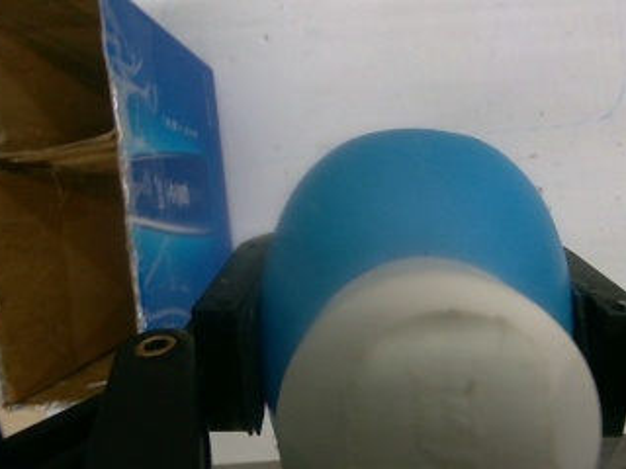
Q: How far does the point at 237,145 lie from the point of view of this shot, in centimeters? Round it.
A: 41 centimeters
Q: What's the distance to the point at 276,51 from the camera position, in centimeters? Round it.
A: 40 centimeters
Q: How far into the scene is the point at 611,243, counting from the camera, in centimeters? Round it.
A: 37 centimeters
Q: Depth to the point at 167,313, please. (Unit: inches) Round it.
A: 11 inches
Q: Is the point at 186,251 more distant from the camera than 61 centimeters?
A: no
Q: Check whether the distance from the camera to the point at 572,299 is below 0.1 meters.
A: yes
